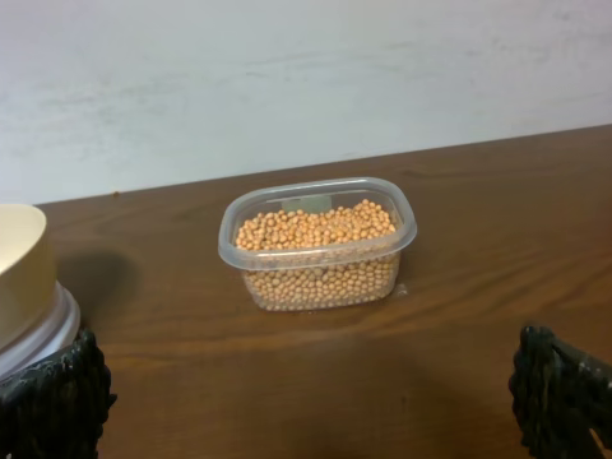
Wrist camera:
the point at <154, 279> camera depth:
42.1 centimetres
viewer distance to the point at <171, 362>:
32.3 centimetres
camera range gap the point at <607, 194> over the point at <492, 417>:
21.2 centimetres
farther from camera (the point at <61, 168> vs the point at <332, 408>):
the point at <61, 168>
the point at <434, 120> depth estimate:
60.3 centimetres
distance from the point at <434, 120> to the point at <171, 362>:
48.3 centimetres
